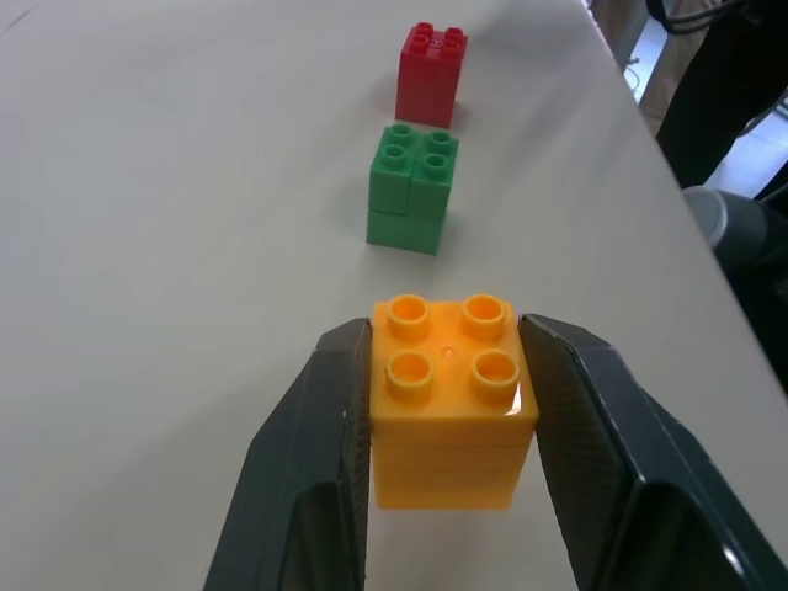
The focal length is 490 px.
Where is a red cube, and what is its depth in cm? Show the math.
Pixel: (431, 58)
Opposite edges: (420, 122), (436, 31)
Span in pixels = √((436 - 420)² + (122 - 31)²) = 92 px
Real span ≈ 4.5 cm
Depth = focal length · real span / span in pixels = 490 · 4.5 / 92 = 24.0 cm
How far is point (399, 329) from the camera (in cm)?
9.6
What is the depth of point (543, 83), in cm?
28.9
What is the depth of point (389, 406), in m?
0.087
